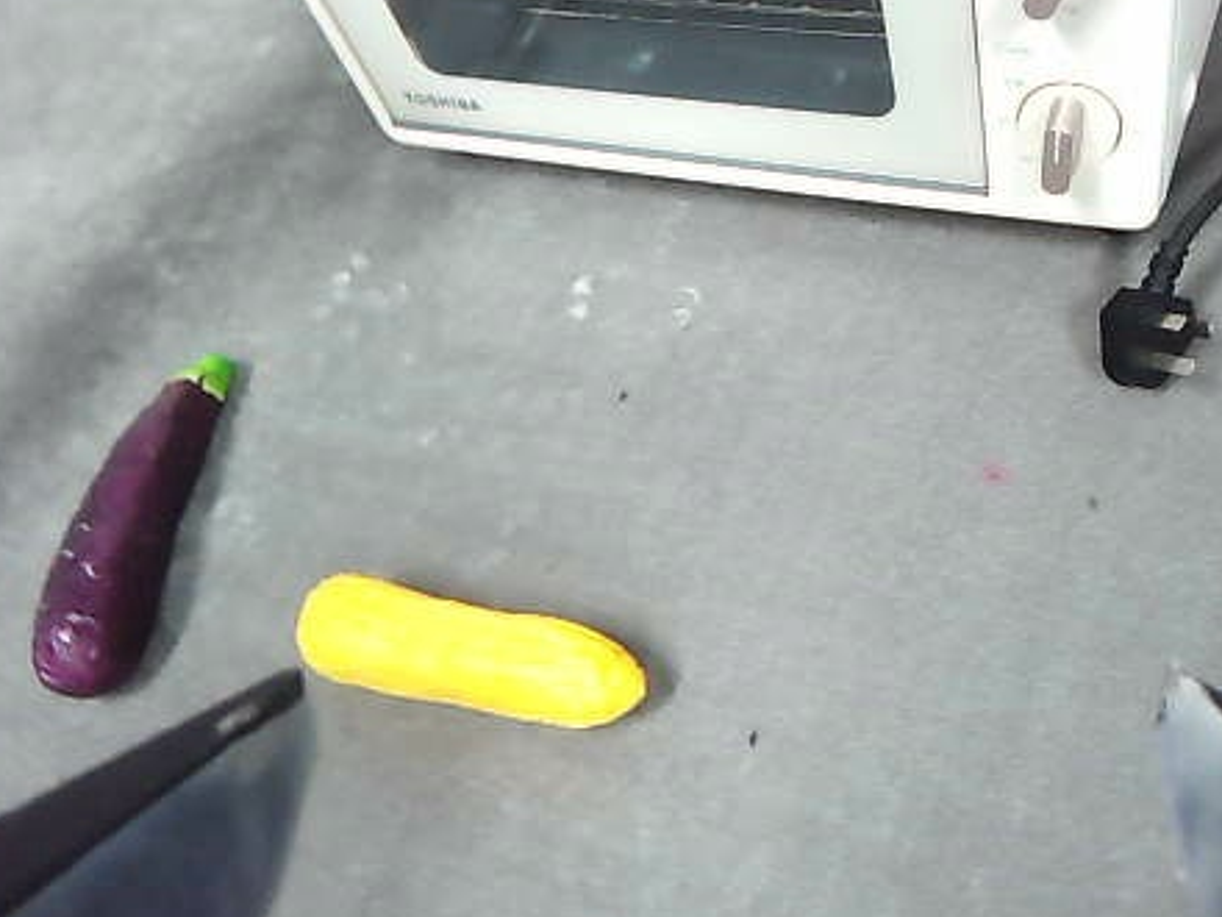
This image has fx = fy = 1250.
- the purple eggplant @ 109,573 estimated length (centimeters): 14.1
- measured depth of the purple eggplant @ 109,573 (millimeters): 481
